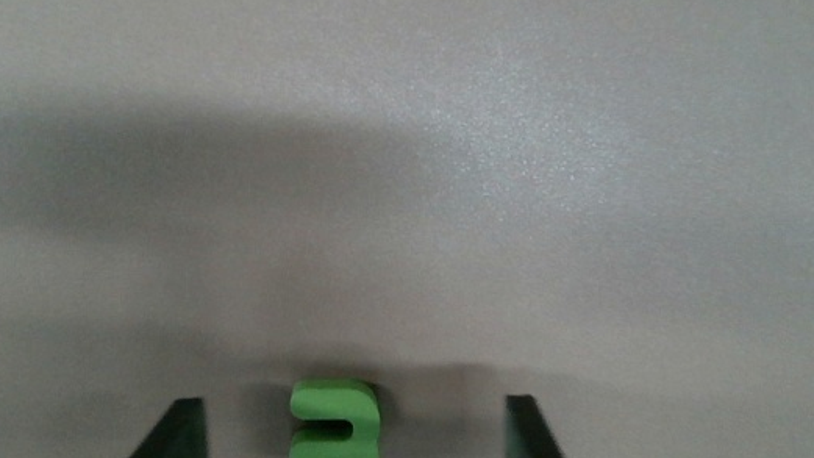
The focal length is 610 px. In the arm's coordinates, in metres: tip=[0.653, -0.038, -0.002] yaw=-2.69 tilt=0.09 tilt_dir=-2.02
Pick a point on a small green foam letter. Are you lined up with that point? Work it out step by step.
Small green foam letter: at (338, 441)
Where the gripper would land: (355, 415)
Error right in the image ≈ -0.004 m
Error up in the image ≈ -0.007 m
Image right, in the arm's axes = (cos(yaw), sin(yaw)) = (cos(-2.69), sin(-2.69)) = (-0.900, -0.436)
Image up, in the arm's axes = (-sin(yaw), cos(yaw)) = (0.436, -0.900)
Move = error right × image right + error up × image up = -0.004 × (-0.900, -0.436) + (-0.007) × (0.436, -0.900) = (0.001, 0.008) m
Goal = tip + move = (0.653, -0.038) + (0.001, 0.008) = (0.654, -0.030) m
Distance to move = √(0.001² + 0.008²) = 0.008 m
Lined up (within 0.02 m)? 0.008 < 0.02, so yes
